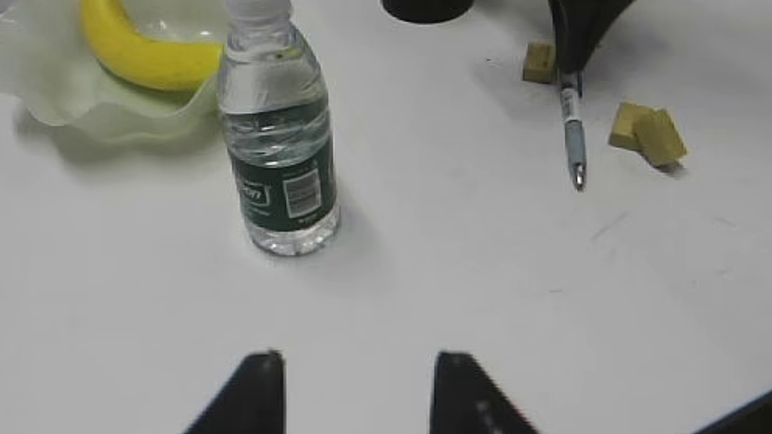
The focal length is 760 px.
Q1. To push the small yellow block at <657, 136> toward the banana, which side of the small yellow block at <657, 136> does my hand go on, left or right, from the camera's view?
A1. right

Q2. If you're looking at the bottle at <270, 81> in the image and want to look at the dull yellow eraser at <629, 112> next, which way do you shift your gaze, right or left?
A2. right

Q3. If the gripper ignored the item closer to the image's top edge, which of the banana or the small yellow block at <657, 136> would it pick?
A3. the small yellow block

Q4. Suppose the dull yellow eraser is to be moved into the banana's column of the photo. Is the needed shift toward the left?
A4. yes

Q5. Once the picture is given a quarter turn to the right, is the small yellow block at <657, 136> positioned higher or lower than the bottle at <270, 81>?
A5. lower

